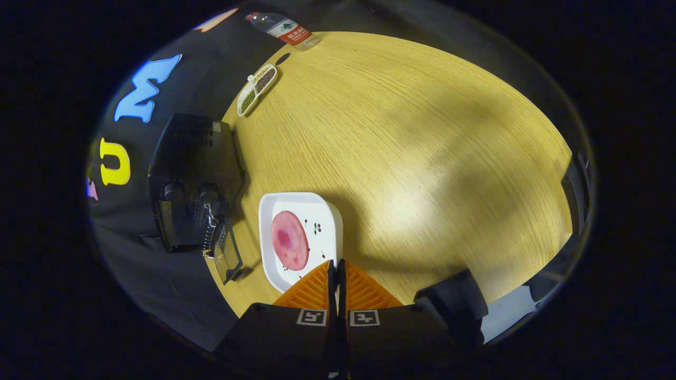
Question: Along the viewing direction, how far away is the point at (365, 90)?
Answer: 16.7 cm

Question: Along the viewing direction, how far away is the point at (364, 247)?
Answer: 15.7 cm

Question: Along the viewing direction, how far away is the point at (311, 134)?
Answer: 21.0 cm

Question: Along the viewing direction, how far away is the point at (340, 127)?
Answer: 18.3 cm

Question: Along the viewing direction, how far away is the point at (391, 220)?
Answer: 14.4 cm

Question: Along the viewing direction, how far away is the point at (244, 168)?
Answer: 32.0 cm

